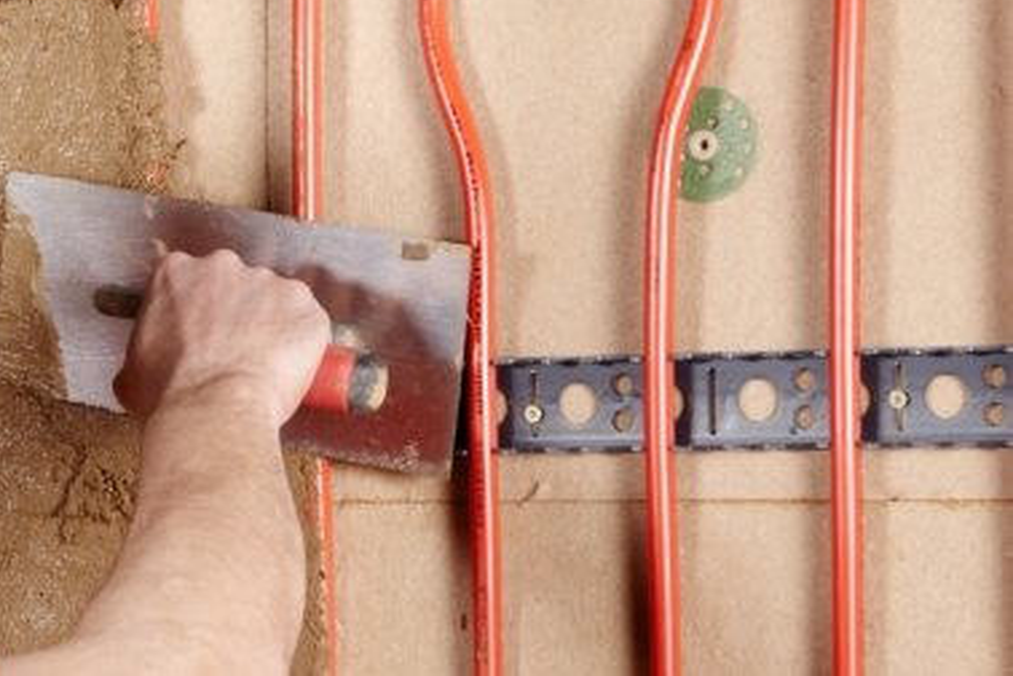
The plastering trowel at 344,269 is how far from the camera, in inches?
43.1 inches

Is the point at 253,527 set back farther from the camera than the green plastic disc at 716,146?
no

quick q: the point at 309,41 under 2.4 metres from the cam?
yes

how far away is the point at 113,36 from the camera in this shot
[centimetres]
116.6 centimetres

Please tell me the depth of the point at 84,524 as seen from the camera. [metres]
1.155 metres

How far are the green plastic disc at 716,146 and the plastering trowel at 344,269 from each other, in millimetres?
217 millimetres

